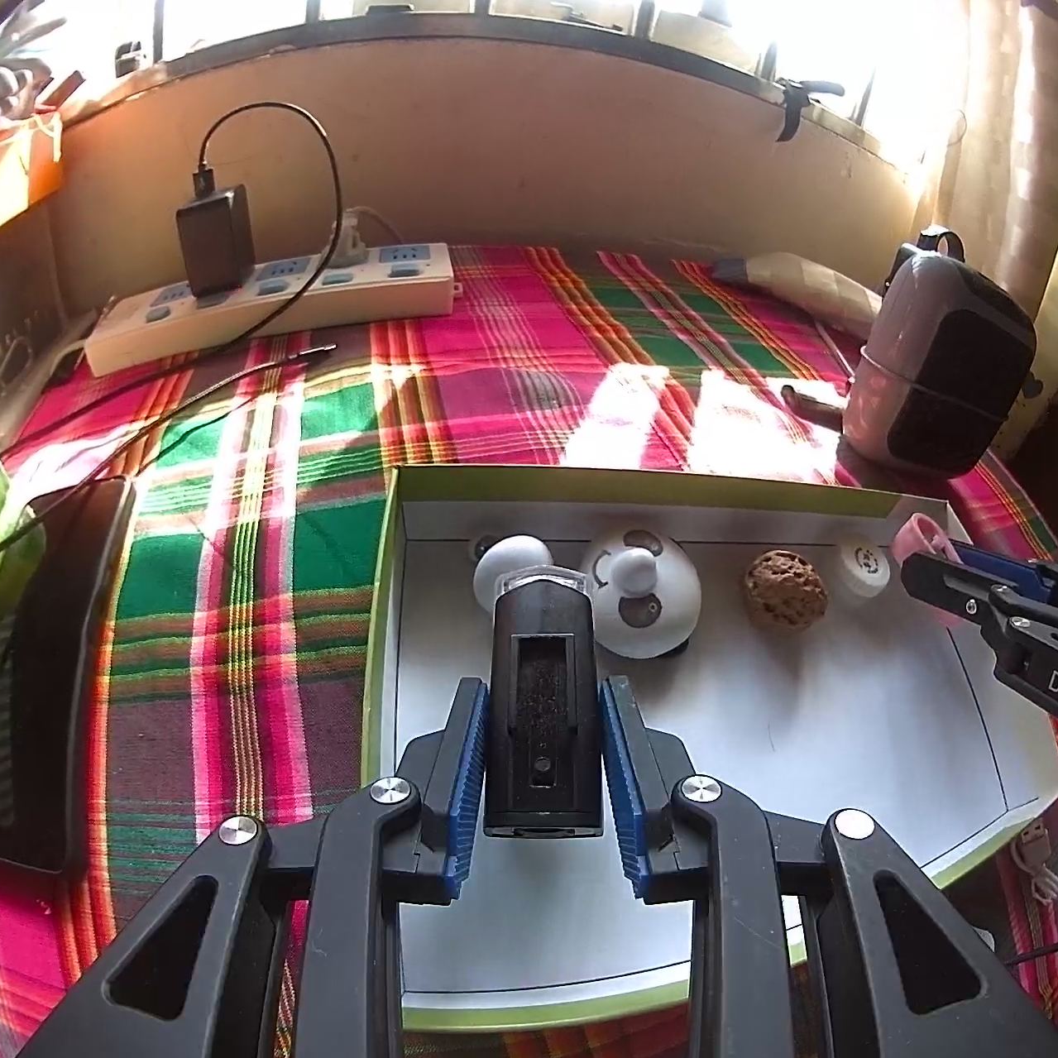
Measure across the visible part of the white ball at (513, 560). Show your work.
Physical span ~ 2.4 cm
Edge pixels: (474, 592), (539, 541)
Span in the image = sqrt((539 - 474)**2 + (592 - 541)**2) = 83 px
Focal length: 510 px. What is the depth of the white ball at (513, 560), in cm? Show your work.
Depth = focal length * physical span / span in the image = 510 * 2.4 / 83 = 14.7 cm
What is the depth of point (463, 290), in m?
0.307
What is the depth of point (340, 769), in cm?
12.5
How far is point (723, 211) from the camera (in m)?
0.400
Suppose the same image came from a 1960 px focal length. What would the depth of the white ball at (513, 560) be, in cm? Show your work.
Depth = focal length * physical span / span in the image = 1960 * 2.4 / 83 = 56.7 cm
